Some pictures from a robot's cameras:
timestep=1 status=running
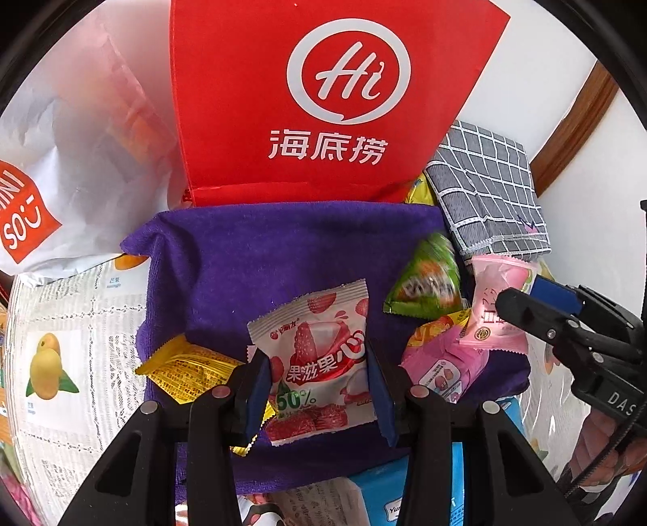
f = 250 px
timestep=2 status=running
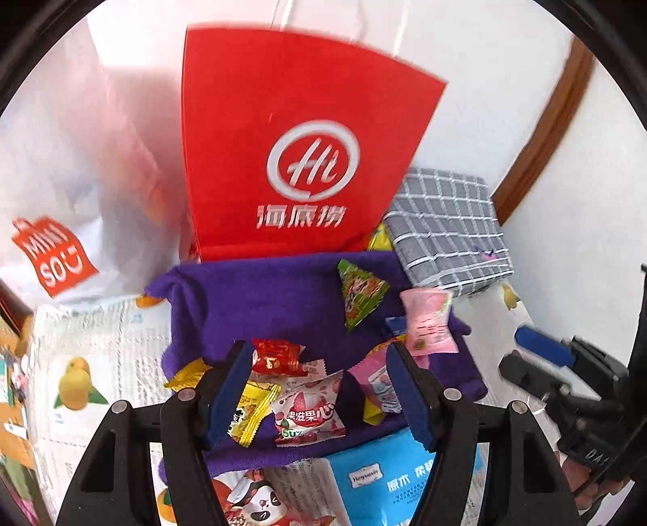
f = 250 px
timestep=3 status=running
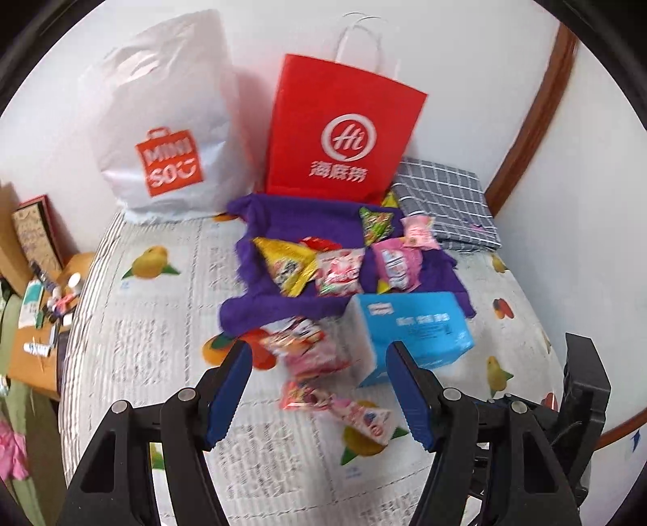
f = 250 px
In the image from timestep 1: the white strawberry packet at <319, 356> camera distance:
4.3 inches
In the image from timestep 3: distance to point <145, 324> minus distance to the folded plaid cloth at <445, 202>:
-10.7 inches
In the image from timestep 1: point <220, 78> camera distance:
4.0 inches
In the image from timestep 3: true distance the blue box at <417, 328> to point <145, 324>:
12.3 inches
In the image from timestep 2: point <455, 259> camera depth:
13.5 inches
